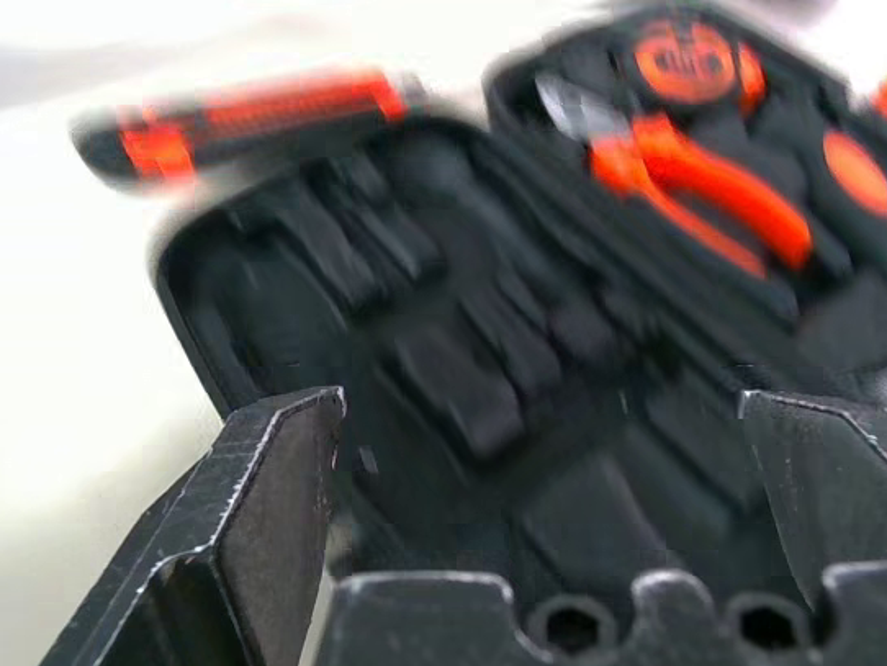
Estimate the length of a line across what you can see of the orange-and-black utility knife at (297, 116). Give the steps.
Actual size ≈ 14.7 cm
Edges: (82, 156), (422, 94)
Apparent size = √((422 - 82)² + (156 - 94)²) = 346 px
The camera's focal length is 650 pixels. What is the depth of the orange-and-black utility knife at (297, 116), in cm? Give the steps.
Depth = focal length × actual size / apparent size = 650 × 14.7 / 346 = 27.6 cm
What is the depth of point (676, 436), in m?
0.202
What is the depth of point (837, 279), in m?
0.236
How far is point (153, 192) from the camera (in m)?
0.270
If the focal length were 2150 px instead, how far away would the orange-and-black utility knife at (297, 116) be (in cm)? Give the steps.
Depth = focal length × actual size / apparent size = 2150 × 14.7 / 346 = 91.3 cm
